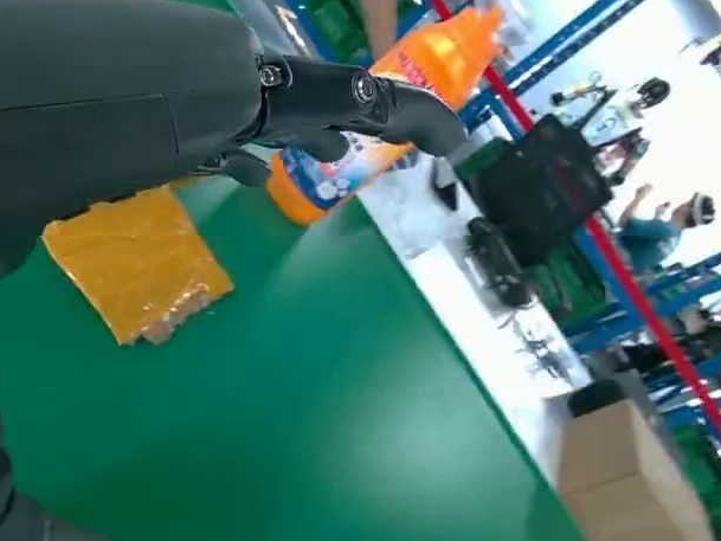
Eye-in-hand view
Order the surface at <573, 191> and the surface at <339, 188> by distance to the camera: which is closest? the surface at <339, 188>
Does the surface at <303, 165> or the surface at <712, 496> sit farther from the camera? the surface at <712, 496>
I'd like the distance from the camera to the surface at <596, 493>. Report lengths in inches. ~26.5 inches
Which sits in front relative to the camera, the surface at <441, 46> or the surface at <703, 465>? the surface at <441, 46>
